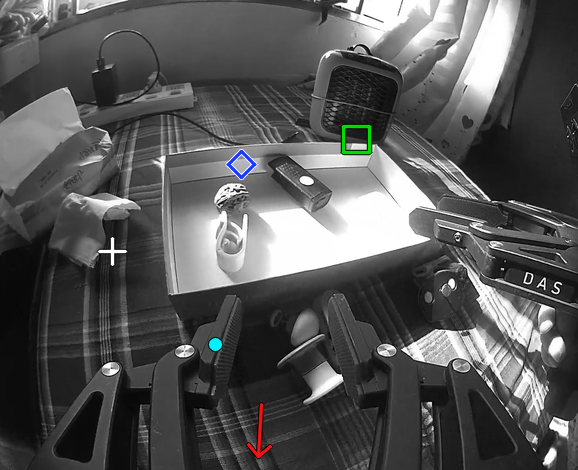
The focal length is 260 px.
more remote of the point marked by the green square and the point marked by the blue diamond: the point marked by the green square
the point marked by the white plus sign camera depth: 17.5cm
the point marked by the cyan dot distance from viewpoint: 7.9cm
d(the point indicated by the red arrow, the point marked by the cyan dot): 9.4cm
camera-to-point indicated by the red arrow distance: 10.6cm
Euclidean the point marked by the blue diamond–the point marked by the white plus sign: 14.8cm
